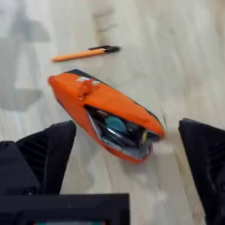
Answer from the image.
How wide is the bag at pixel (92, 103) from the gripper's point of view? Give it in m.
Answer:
0.090 metres
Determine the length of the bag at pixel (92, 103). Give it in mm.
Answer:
222 millimetres
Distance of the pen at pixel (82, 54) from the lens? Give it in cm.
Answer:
46.3 centimetres
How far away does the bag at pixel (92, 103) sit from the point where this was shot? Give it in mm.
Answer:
365 millimetres
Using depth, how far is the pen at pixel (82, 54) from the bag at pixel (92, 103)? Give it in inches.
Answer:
5.7 inches
